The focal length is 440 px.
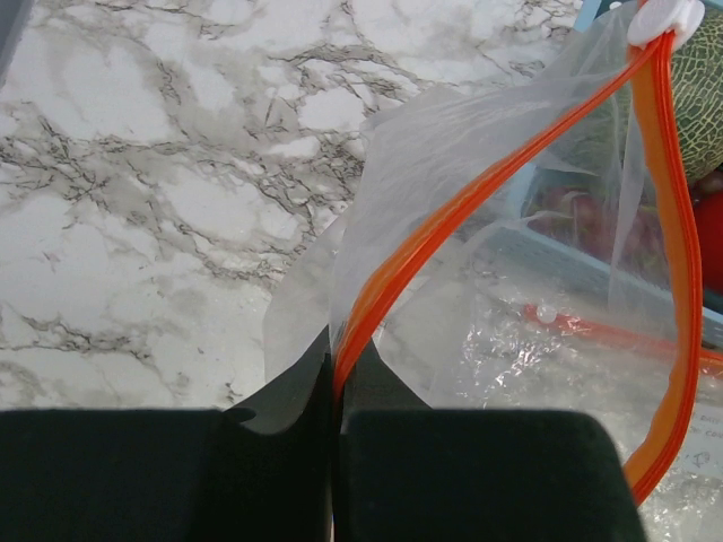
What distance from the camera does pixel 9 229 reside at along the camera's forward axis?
1.121 feet

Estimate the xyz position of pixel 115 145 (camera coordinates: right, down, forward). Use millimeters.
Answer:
(-201, -106, 353)

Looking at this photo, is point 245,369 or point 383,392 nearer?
point 383,392

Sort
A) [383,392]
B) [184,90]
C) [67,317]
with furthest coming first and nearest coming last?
[184,90] → [67,317] → [383,392]

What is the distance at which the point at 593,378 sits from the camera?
0.348m

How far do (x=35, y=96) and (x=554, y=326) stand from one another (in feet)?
1.501

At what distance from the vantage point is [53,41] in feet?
1.186

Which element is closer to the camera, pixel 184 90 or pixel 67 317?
pixel 67 317

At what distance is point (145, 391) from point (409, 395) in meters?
0.309

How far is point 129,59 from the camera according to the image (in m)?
0.363

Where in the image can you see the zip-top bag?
(475,147)

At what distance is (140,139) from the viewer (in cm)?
35.5

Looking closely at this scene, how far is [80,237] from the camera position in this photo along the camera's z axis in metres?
0.344

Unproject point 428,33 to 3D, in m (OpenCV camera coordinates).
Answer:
(0.054, -0.209, 0.378)

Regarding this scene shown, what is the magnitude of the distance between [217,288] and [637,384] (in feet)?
1.117

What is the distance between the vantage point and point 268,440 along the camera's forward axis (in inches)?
1.61

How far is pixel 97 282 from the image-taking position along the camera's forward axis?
0.340m

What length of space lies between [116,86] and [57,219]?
0.119m
